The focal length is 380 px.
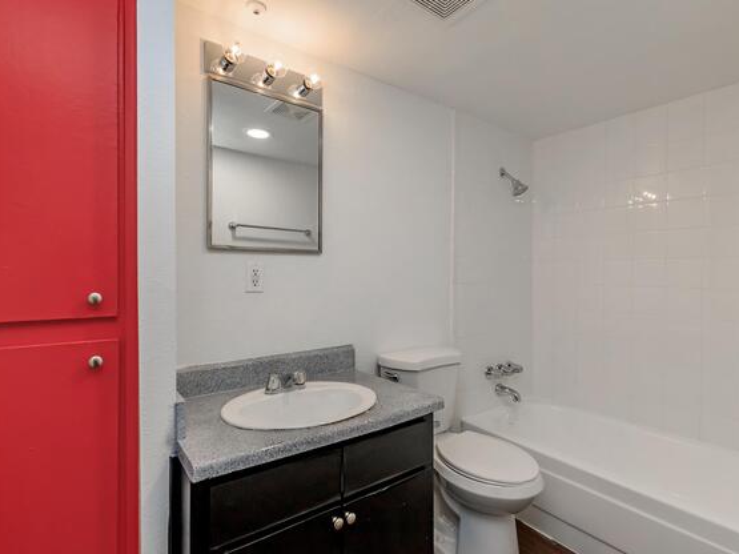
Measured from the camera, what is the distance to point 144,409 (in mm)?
942

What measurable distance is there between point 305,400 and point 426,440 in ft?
1.47

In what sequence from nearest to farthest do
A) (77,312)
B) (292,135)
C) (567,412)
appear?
(77,312), (292,135), (567,412)

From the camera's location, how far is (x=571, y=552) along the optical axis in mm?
1804

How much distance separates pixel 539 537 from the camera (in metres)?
1.91

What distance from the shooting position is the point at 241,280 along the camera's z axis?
1.49m

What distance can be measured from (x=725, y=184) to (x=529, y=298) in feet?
3.93

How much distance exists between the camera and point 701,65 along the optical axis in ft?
5.55

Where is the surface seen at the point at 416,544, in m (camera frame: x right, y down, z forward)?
(0.15, 0.88, 1.25)

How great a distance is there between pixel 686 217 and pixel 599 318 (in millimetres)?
723

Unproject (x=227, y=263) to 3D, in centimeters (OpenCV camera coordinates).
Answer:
(-53, -5, 145)

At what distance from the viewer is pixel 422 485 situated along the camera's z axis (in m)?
1.27

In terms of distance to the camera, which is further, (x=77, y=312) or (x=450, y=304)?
(x=450, y=304)

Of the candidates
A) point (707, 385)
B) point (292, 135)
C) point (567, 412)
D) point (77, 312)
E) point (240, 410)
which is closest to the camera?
point (77, 312)

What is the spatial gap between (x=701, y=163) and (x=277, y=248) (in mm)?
2205

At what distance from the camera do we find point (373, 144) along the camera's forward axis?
1863mm

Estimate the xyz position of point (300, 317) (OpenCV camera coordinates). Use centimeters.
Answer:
(-29, 17, 163)

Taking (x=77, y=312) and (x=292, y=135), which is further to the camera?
(x=292, y=135)

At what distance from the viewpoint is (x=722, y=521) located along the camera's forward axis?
1.36m

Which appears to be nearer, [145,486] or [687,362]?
[145,486]

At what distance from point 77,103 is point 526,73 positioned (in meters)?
1.75

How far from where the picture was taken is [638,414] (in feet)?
7.19

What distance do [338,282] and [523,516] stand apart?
62.9 inches
